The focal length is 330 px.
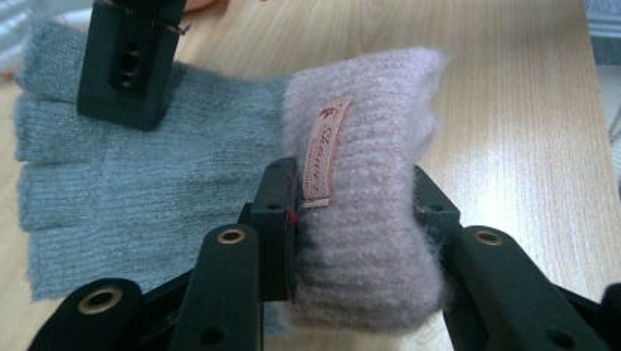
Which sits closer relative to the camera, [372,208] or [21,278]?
[372,208]

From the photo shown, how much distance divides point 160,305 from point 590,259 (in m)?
0.163

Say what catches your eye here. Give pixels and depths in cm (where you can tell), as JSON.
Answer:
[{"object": "wooden bench", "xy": [509, 91], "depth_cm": 17.7}, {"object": "small pink sewn-on label", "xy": [324, 148]}, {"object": "grey knitted glove", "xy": [144, 190], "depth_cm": 13.3}]

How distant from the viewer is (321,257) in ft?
0.277

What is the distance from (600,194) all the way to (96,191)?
22.0cm

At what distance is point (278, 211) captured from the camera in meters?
0.077

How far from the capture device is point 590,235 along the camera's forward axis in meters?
0.139

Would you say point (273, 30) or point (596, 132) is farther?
point (273, 30)

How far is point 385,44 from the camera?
20.6 centimetres

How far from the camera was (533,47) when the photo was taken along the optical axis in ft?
0.620

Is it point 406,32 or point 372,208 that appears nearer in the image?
point 372,208

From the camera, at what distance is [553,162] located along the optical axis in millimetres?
156

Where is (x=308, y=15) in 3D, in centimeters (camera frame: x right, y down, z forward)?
(-0.2, -11.3, 22.9)

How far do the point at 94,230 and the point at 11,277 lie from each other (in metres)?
0.088

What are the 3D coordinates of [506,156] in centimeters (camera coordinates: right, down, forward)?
(9.8, -1.0, 16.0)

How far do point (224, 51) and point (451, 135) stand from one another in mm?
158

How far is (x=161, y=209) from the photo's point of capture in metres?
0.129

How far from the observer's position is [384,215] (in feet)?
0.257
